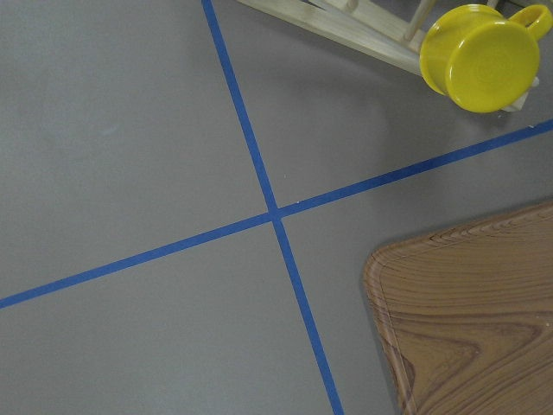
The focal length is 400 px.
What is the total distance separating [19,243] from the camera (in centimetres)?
44.8

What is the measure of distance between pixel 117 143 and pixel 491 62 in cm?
36.0

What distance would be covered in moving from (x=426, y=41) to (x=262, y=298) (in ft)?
0.948

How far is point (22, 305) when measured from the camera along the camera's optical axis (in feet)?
1.469

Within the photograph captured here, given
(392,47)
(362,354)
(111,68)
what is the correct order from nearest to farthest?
(392,47) < (362,354) < (111,68)

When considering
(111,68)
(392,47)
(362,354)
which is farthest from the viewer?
(111,68)

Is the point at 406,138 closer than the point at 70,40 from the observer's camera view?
Yes

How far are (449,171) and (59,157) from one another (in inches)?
16.31

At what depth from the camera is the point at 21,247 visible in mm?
447

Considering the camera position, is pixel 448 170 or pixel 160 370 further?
pixel 160 370

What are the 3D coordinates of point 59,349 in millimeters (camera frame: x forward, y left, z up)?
(443, 241, -156)

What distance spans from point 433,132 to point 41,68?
1.398 feet

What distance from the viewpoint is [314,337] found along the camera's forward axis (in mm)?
413

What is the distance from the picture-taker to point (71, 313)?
442 millimetres

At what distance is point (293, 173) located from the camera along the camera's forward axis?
0.414 metres

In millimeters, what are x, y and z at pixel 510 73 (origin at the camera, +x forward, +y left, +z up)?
(296, -173, 100)

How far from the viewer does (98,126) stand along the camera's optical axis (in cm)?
43.7

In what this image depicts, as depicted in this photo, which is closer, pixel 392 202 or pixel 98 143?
pixel 392 202

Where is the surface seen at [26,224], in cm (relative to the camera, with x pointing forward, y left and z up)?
(44.7, 27.9, -1.7)

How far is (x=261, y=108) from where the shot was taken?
1.370 feet

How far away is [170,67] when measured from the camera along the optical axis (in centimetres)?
42.7

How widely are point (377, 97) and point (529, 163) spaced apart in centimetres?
16.1

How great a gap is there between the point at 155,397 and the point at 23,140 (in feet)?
1.045
